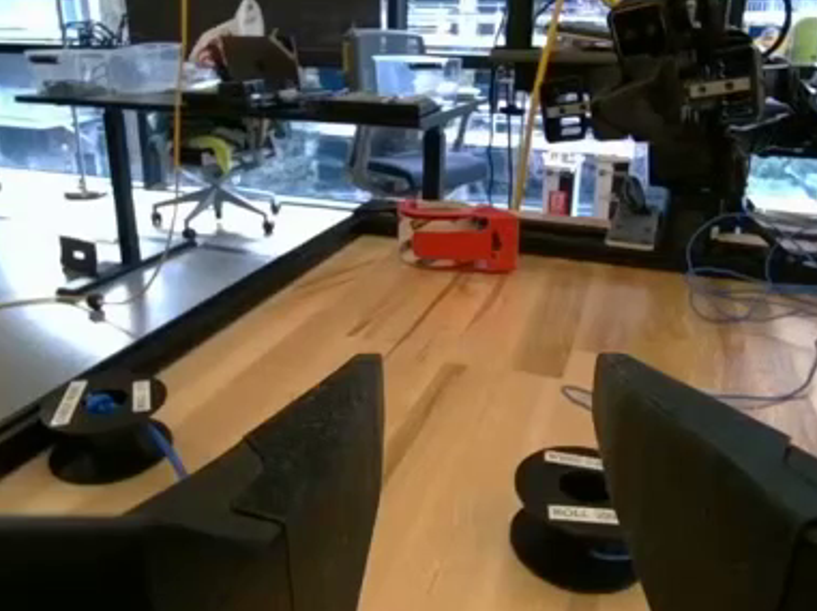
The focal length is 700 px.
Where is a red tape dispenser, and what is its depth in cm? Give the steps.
Position in the image: (459, 236)
Opposite edges: (400, 233), (518, 239)
Size in the image = sqrt((518 - 400)^2 + (239 - 233)^2) = 118 px
Real size ≈ 12.1 cm
Depth = focal length * real size / size in the image = 700 * 12.1 / 118 = 71.8 cm
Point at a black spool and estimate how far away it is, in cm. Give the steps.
Position in the image: (565, 537)
Opposite edges: (539, 451), (584, 592)
Size in the image = sqrt((584 - 539)^2 + (592 - 451)^2) = 148 px
Real size ≈ 7.0 cm
Depth = focal length * real size / size in the image = 700 * 7.0 / 148 = 33.1 cm
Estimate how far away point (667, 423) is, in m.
0.077
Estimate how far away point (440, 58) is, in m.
2.410
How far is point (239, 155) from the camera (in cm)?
358.9
